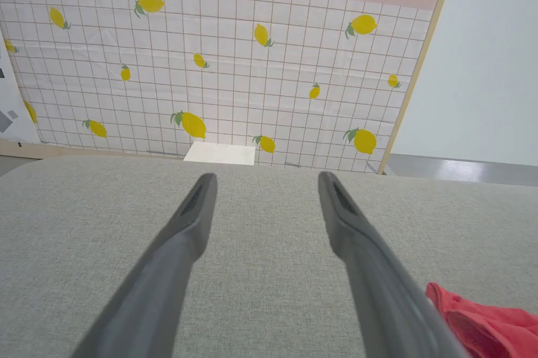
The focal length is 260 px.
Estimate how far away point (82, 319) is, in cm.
18.8
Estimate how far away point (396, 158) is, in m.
1.14
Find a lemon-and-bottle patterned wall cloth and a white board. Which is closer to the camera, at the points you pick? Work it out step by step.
Lemon-and-bottle patterned wall cloth: at (266, 65), depth ~ 79.3 cm
White board: at (502, 109), depth ~ 100.8 cm
Depths: 79.3 < 100.8
Closer: lemon-and-bottle patterned wall cloth
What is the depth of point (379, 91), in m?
0.82
